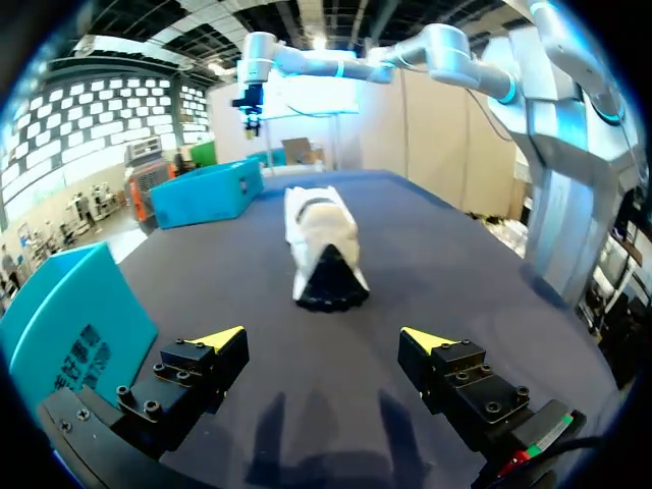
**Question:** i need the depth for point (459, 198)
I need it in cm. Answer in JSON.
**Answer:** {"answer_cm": 227.9}

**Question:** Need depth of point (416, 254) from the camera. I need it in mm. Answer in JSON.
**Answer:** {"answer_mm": 353}

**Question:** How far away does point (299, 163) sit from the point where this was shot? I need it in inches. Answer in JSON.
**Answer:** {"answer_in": 74.7}

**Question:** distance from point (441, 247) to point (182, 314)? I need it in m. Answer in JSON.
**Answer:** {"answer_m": 0.452}

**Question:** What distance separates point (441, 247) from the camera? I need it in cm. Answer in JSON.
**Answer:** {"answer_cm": 36.9}

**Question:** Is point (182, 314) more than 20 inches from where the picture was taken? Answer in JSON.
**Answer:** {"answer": false}

